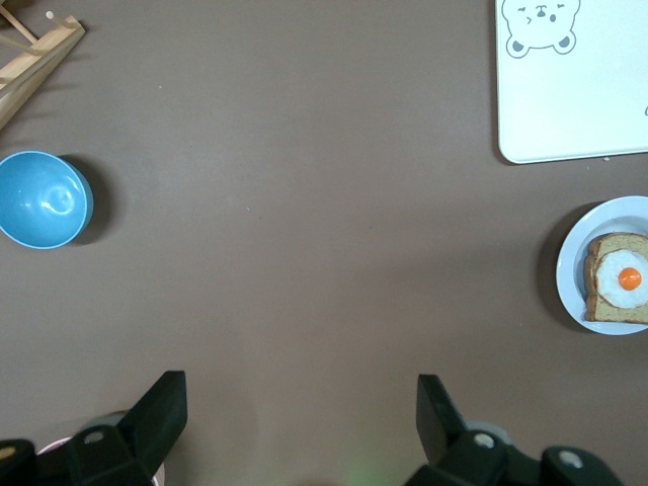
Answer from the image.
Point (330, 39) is 0.0 centimetres above the tabletop.
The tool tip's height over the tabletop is 45.5 centimetres.
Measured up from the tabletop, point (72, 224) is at 2.0 centimetres.
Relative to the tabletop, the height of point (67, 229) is 2.1 centimetres.
